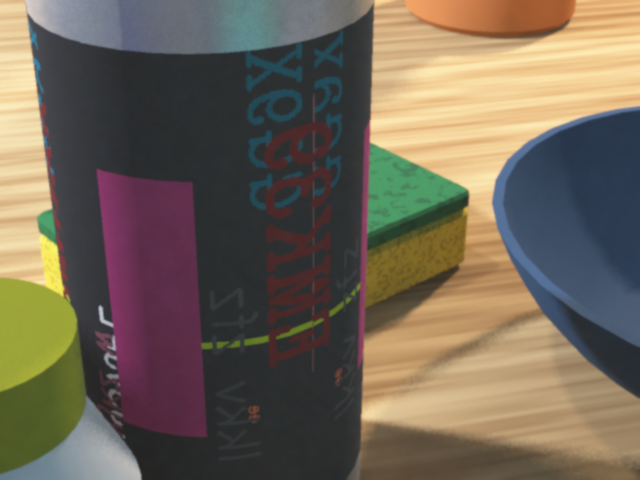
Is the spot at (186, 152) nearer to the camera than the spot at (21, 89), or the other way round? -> the spot at (186, 152)
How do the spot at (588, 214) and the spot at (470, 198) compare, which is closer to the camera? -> the spot at (588, 214)
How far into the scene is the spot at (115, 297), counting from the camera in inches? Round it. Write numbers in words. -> eight inches
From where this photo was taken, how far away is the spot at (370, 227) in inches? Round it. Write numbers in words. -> thirteen inches
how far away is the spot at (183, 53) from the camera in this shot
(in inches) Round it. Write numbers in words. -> seven inches
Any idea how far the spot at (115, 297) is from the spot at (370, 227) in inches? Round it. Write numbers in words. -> five inches
